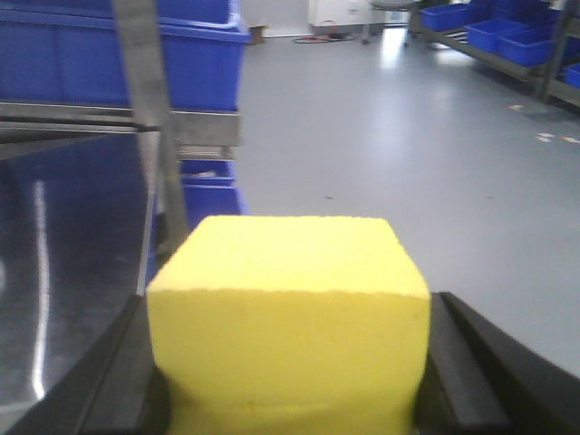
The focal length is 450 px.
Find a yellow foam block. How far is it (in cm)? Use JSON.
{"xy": [288, 313], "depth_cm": 8.0}
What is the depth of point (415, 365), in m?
0.086
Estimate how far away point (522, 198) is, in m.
1.909
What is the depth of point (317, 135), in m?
2.644
